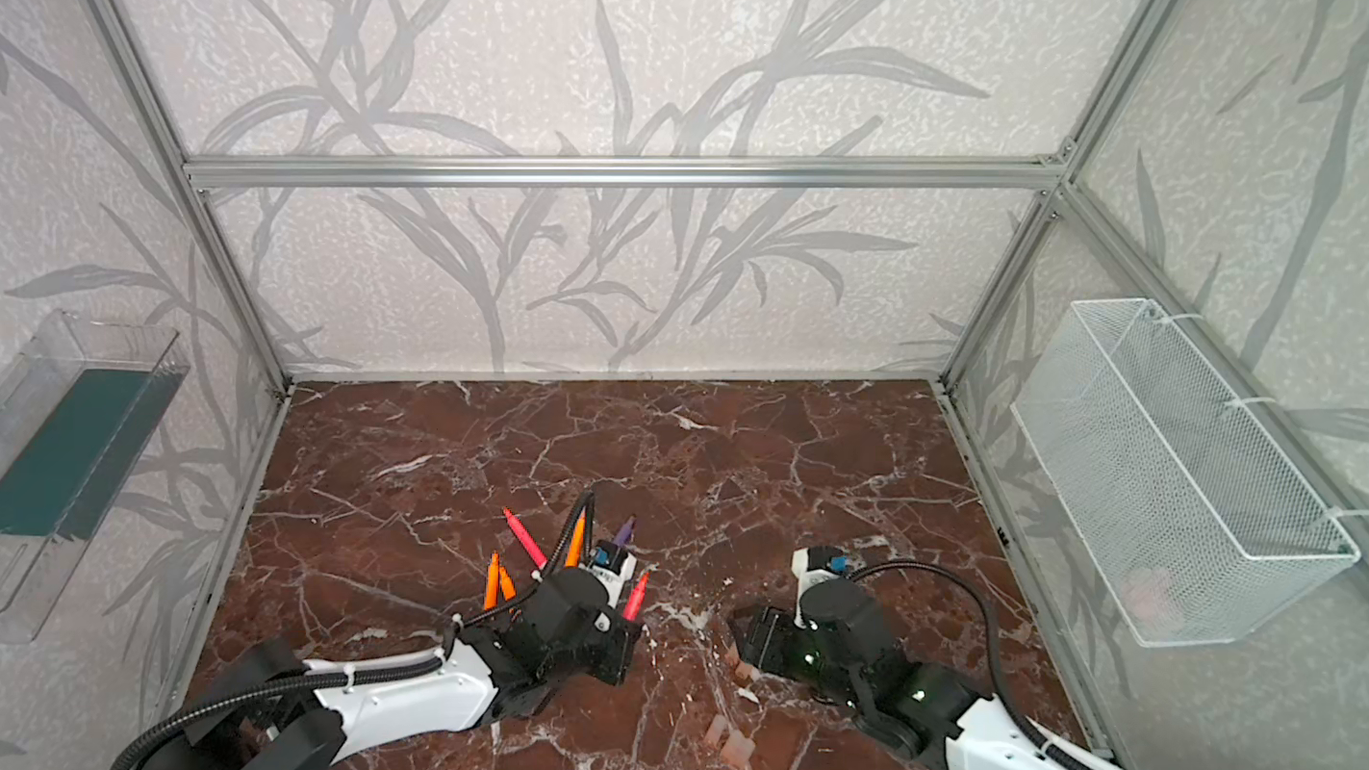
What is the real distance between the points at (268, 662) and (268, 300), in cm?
82.4
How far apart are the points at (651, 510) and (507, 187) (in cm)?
51.7
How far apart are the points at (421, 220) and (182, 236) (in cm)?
33.2
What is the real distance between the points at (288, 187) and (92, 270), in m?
0.281
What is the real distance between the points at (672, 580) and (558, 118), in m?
0.643
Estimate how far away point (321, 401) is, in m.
1.217
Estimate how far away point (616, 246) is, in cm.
108.9
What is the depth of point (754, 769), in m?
0.828
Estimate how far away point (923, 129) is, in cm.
94.9
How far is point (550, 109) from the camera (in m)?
0.924
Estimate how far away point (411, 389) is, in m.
1.229
